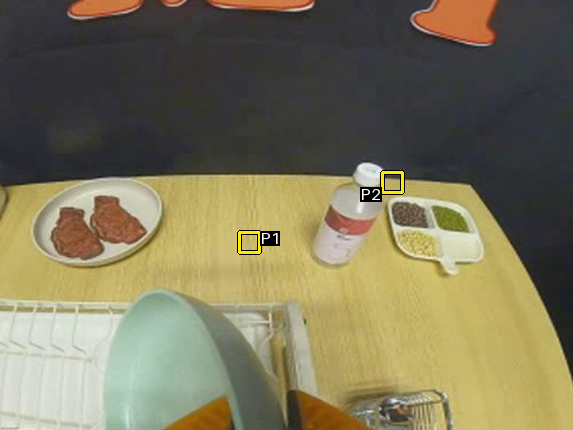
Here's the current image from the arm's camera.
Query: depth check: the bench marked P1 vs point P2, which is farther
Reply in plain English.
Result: Between point P2 and the bench marked P1, the one that lies farther from the camera is point P2.
